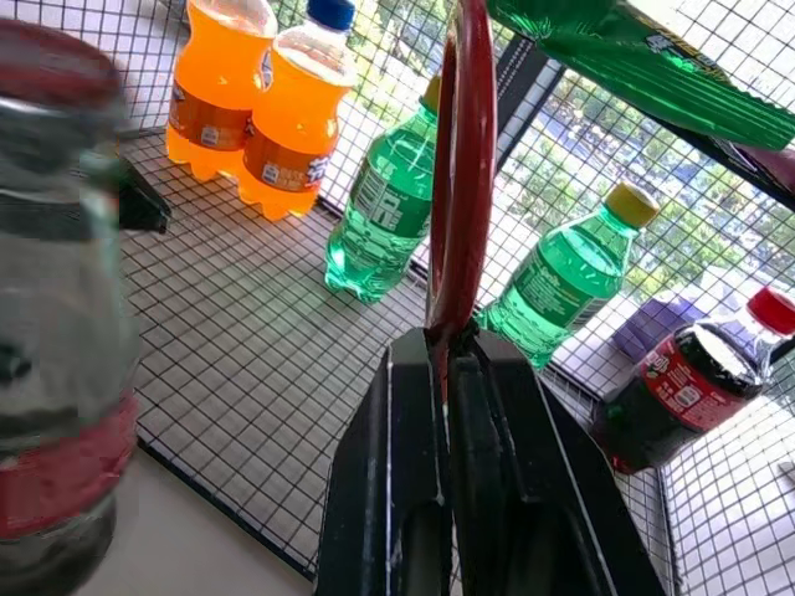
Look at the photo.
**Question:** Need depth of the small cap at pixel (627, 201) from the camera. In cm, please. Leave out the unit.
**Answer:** 29.4

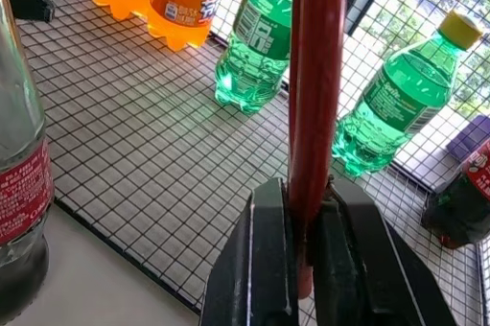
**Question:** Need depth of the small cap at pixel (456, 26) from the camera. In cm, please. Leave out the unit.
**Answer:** 27.8

